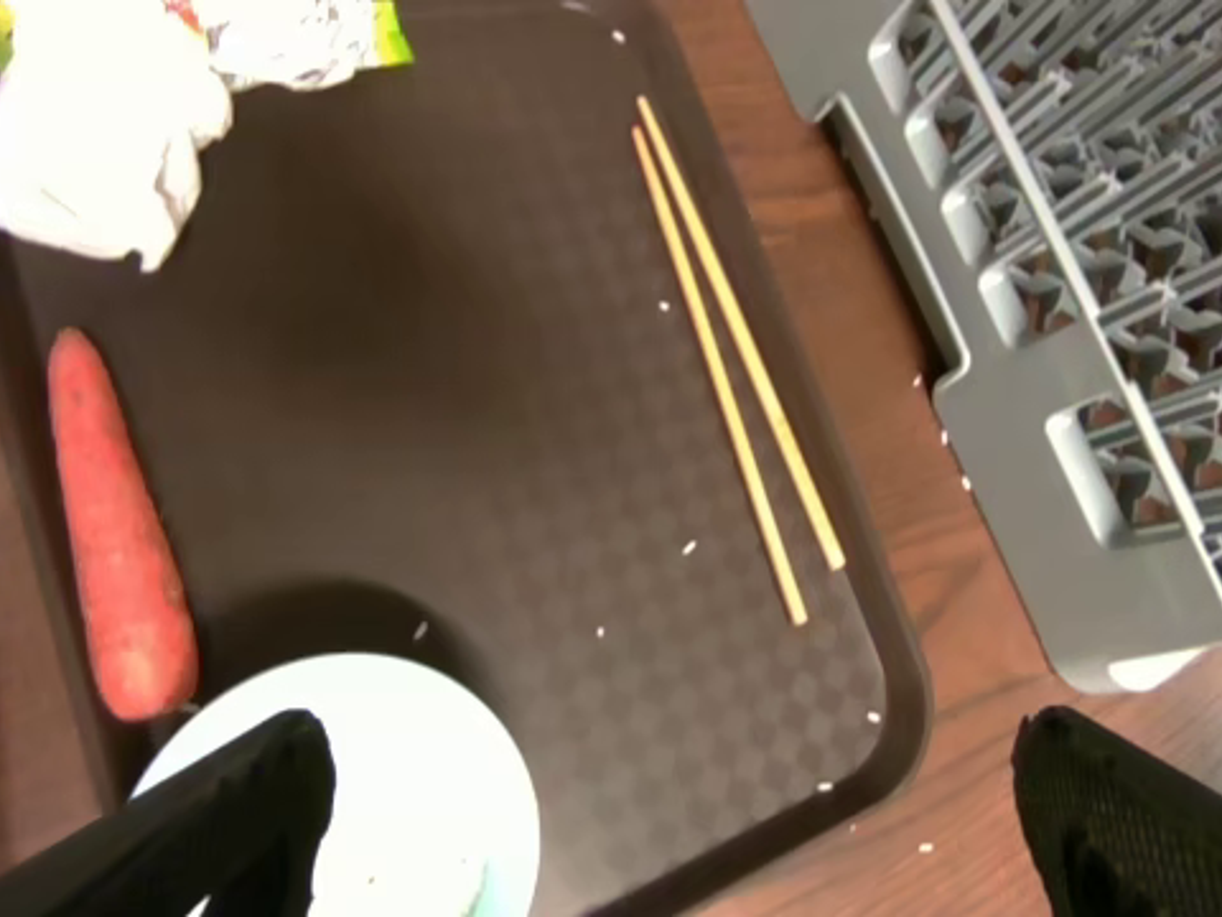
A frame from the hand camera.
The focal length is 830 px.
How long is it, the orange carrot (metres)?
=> I'd put the orange carrot at 0.133 m.
